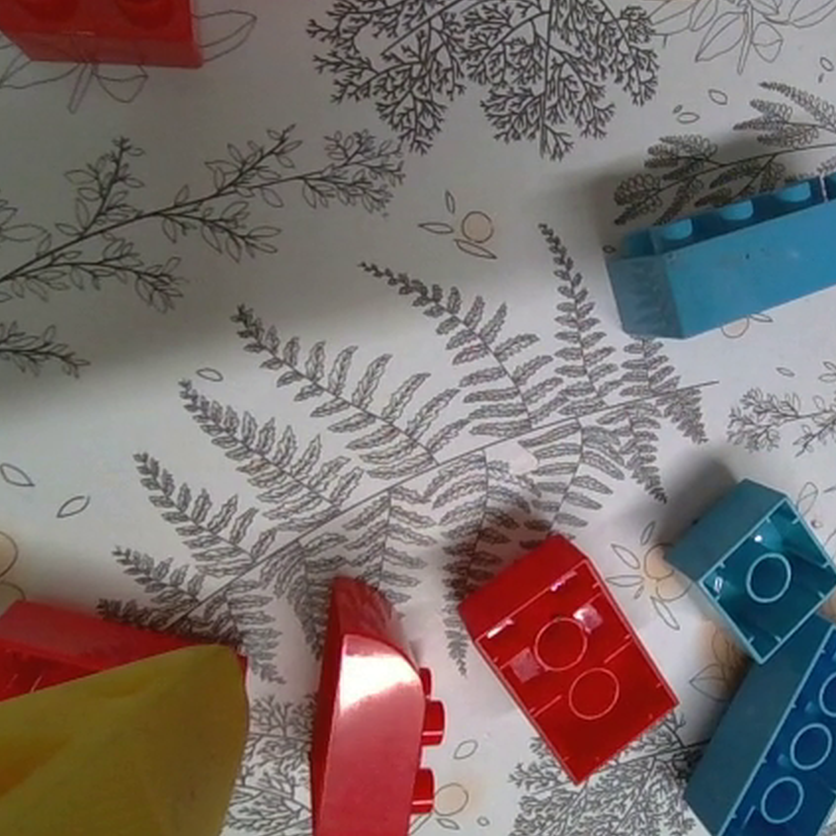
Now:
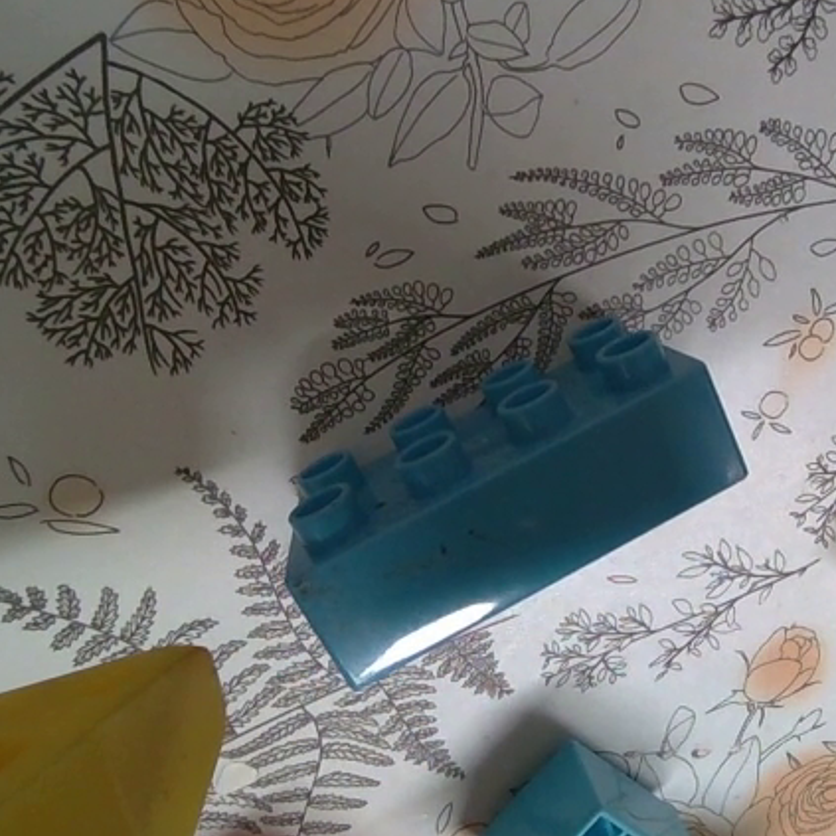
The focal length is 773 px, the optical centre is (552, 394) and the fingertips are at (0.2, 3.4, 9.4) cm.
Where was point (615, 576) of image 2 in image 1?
[782, 368]
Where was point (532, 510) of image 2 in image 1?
[795, 245]
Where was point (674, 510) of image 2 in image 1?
out of view
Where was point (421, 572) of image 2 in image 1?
[734, 267]
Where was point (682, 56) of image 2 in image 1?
out of view
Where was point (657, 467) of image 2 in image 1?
out of view
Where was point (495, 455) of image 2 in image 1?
[776, 211]
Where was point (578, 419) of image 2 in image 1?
[819, 202]
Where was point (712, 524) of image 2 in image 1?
out of view
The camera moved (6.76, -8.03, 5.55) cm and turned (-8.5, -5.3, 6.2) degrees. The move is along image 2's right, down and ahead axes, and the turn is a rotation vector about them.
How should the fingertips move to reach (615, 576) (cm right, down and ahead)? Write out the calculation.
Same point in image 1: (782, 368)
Lens distortion: small
With the camera's turn undone = (782, 368) rotated by (8.5, 5.3, -6.2) degrees = (857, 219)
Shift in y = 219 - 576 = -357 px
Pixels from centre = 219 - 394 = -175 px
Depth = (focal length * move down - pixels from centre * move ahead) / shift = (773 * (-8.03) - (-175) * 5.55) / (-357) = (-6207.19 - (-971.25)) / (-357) = -5235.94 / (-357) = 14.7 cm
Right of the camera = (x - centre x) * depth / focal length = (615 - 552) * 14.7 / 773 = 1.2 cm
Down from the camera = (y - centre y) * depth / focal length = (576 - 394) * 14.7 / 773 = 3.5 cm
Offset = (right, down, depth) - fingertips = (1.2, 3.5, 14.7) - (0.2, 3.4, 9.4) = (1.0, 0.1, 5.3) cm
Is that point where the fingertips would close? no
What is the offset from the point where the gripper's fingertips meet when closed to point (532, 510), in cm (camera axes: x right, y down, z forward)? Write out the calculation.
Same point in image 1: (795, 245)
Lens distortion: small
With the camera's turn undone = (795, 245) rotated by (8.5, 5.3, -6.2) degrees = (863, 82)
Shift in y = 82 - 510 = -428 px
Pixels from centre = 82 - 394 = -312 px
Depth = (focal length * move down - pixels from centre * move ahead) / shift = (773 * (-8.03) - (-312) * 5.55) / (-428) = (-6207.19 - (-1731.6)) / (-428) = -4475.59 / (-428) = 10.5 cm
Right of the camera = (x - centre x) * depth / focal length = (532 - 552) * 10.5 / 773 = -0.3 cm
Down from the camera = (y - centre y) * depth / focal length = (510 - 394) * 10.5 / 773 = 1.6 cm
Offset = (right, down, depth) - fingertips = (-0.3, 1.6, 10.5) - (0.2, 3.4, 9.4) = (-0.5, -1.8, 1.1) cm
Is that point where the fingertips would close? no
